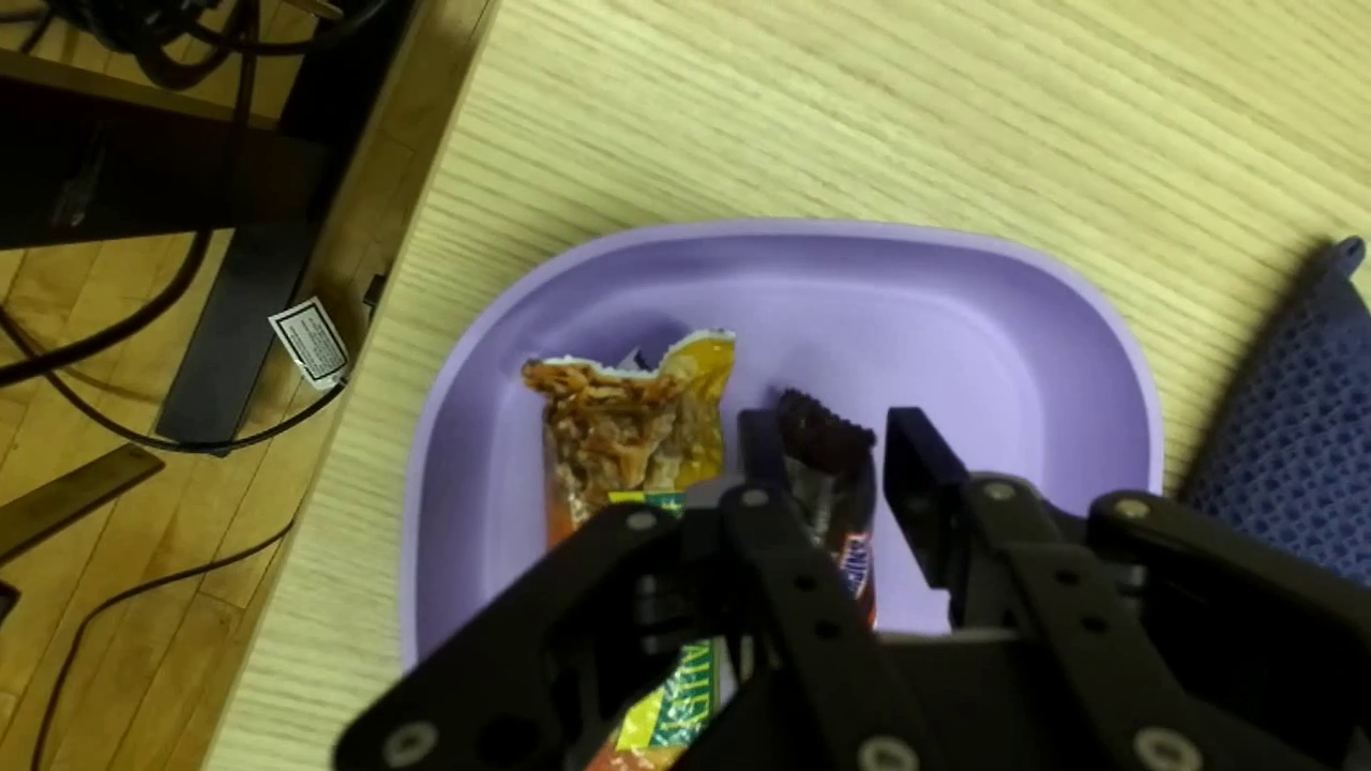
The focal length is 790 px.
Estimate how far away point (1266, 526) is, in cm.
21.3
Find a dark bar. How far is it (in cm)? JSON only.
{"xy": [839, 497], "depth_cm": 18.1}
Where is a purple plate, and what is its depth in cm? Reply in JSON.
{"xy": [943, 353], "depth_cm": 21.1}
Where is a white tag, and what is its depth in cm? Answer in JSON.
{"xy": [312, 342], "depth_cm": 82.0}
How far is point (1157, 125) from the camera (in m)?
0.207
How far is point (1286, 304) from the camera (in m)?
0.225
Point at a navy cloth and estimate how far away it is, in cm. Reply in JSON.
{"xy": [1299, 462], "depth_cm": 21.0}
